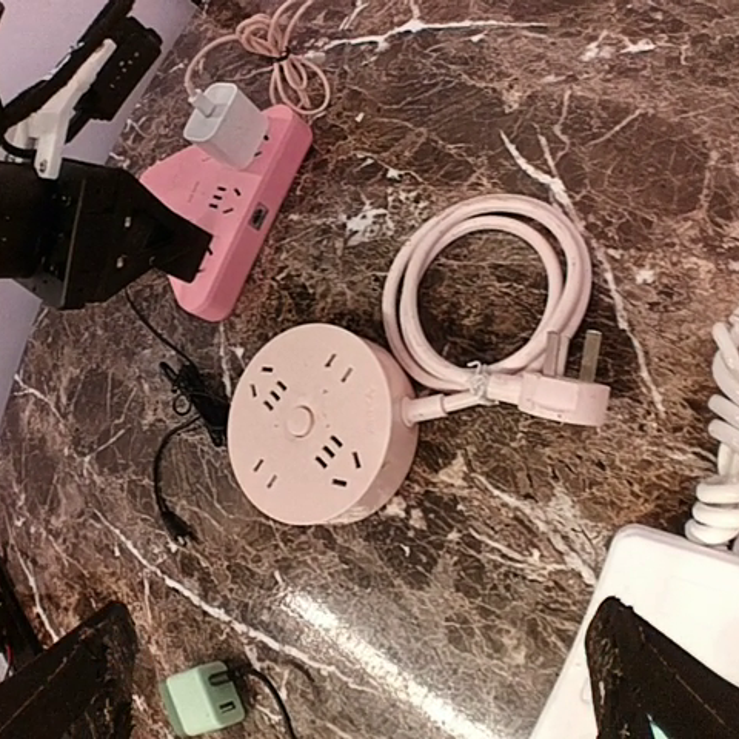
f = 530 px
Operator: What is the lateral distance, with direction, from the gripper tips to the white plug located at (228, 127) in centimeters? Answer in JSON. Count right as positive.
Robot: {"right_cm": -8.1}
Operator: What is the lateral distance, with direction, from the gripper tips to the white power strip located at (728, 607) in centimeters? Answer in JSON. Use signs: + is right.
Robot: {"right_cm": 12.8}
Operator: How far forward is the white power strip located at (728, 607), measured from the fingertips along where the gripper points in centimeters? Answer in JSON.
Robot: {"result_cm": 2.9}
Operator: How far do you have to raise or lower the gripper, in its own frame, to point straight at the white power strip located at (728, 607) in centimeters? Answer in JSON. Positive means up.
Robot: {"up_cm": -4.8}
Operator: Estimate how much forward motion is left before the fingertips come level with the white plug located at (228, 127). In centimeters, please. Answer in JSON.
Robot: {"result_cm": 26.3}
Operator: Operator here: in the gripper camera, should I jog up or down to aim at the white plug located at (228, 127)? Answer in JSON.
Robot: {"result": "up"}
